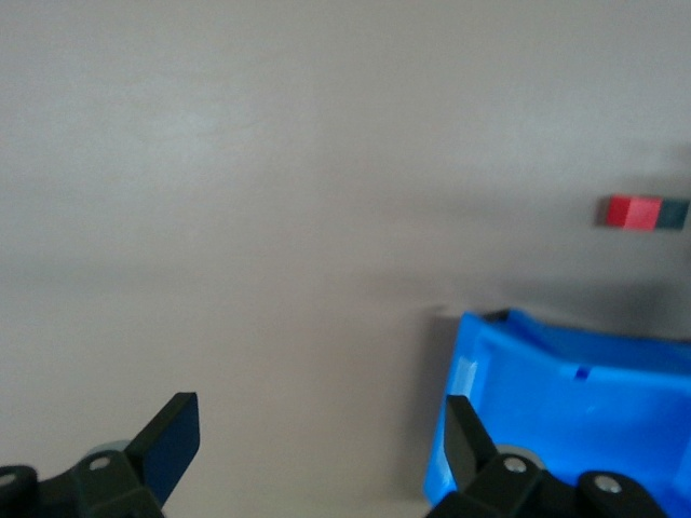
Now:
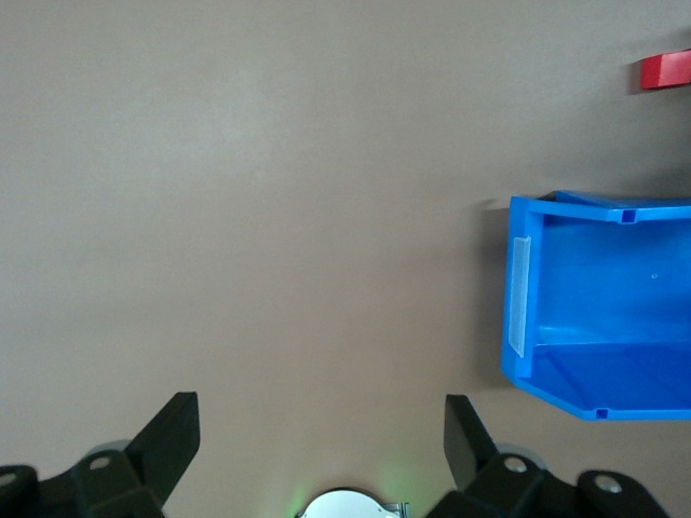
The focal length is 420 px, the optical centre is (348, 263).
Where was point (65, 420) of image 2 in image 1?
out of view
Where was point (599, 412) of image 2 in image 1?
out of view
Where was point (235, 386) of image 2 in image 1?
hidden
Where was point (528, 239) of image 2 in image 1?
[474, 364]
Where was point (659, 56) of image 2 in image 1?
[628, 198]
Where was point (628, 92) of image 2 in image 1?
[594, 224]
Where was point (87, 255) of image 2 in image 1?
out of view
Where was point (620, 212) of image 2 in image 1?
[575, 367]
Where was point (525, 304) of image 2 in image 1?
hidden
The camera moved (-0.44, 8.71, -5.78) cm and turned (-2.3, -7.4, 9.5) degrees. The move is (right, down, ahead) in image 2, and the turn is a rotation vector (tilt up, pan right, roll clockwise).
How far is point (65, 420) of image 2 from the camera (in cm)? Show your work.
Same point in image 1: out of view, so can't triangulate
Depth by eye ≈ 66.6 cm
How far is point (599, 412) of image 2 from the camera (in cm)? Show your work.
Same point in image 1: out of view, so can't triangulate
Depth by eye ≈ 45.4 cm
